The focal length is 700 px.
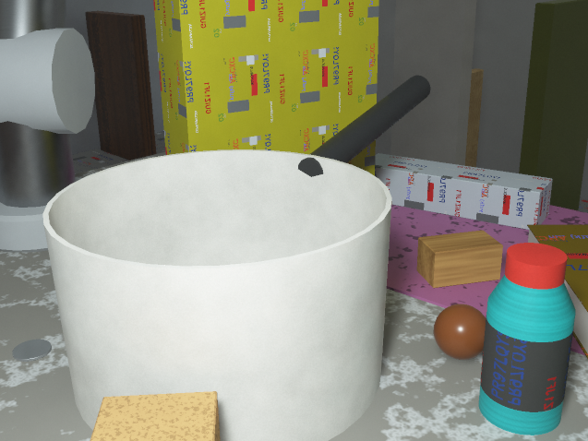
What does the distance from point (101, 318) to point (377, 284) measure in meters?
0.146

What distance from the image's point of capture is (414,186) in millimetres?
699

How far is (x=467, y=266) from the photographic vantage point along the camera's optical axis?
1.789 ft

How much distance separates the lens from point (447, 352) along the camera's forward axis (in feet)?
1.473

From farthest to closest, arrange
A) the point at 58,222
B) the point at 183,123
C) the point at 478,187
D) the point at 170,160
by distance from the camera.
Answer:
the point at 478,187 > the point at 183,123 > the point at 170,160 > the point at 58,222

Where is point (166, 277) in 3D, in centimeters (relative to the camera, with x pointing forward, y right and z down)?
(32.4, -5.9, 2.6)

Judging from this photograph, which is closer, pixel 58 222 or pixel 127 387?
pixel 127 387

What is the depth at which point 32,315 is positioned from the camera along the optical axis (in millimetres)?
518

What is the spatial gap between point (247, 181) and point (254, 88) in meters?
0.079

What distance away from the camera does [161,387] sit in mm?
350

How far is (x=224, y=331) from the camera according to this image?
1.098 feet

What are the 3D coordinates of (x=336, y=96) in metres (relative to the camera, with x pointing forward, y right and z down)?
(0.578, 0.035, -0.102)

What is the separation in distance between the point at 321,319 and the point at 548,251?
0.418 feet

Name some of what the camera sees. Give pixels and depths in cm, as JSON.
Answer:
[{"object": "box", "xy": [465, 191], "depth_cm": 67.1}, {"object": "pot", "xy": [234, 319], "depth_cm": 33.3}, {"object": "coin", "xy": [31, 350], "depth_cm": 47.1}, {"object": "ball", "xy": [460, 331], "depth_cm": 43.9}]

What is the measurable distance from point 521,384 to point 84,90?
0.459m

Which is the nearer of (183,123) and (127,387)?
(127,387)

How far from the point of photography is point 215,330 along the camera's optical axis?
33.4 cm

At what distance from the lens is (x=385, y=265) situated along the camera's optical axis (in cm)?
39.7
